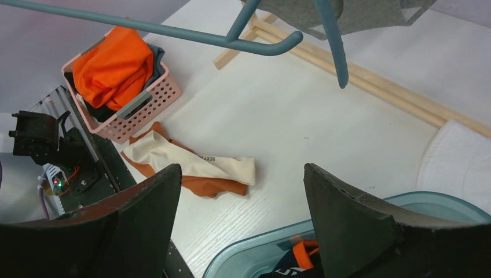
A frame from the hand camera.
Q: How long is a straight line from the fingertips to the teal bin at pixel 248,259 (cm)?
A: around 25.9 cm
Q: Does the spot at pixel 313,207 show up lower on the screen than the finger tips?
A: yes
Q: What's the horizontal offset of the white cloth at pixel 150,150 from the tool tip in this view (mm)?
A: 189 mm left
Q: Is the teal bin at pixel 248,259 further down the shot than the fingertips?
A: yes
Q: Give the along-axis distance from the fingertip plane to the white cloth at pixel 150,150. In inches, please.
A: around 8.8 in
